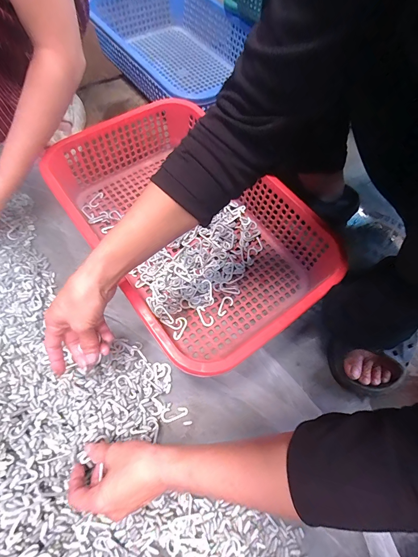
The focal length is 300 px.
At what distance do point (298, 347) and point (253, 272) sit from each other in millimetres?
145

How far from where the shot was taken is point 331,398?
0.44m

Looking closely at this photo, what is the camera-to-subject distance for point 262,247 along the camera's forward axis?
54.5 centimetres

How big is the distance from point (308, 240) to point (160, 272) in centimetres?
25.2

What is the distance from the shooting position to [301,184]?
514 millimetres

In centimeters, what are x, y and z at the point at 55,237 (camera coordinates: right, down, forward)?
(-27.6, -7.4, 53.5)

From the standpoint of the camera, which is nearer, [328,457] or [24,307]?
[328,457]

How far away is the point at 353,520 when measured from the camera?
0.688 ft

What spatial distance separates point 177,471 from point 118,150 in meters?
0.53

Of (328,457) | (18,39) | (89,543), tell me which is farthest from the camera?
(18,39)

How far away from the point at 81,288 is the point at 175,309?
0.19 metres

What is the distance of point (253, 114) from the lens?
0.868ft

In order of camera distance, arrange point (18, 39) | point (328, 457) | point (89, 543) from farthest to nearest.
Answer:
point (18, 39) → point (89, 543) → point (328, 457)

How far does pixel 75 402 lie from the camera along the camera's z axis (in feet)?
1.27

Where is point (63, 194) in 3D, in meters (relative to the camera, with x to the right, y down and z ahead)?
(-0.235, -0.136, 0.481)

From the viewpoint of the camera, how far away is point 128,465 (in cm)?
29.0

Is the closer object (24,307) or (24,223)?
(24,307)

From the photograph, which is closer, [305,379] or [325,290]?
[325,290]

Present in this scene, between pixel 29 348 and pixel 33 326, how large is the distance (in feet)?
0.10

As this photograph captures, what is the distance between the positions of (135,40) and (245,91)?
765mm

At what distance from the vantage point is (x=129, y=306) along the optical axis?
480mm

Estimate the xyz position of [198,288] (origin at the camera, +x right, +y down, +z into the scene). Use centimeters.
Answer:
(-1.7, 1.7, 48.9)

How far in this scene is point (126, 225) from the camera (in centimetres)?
30.6
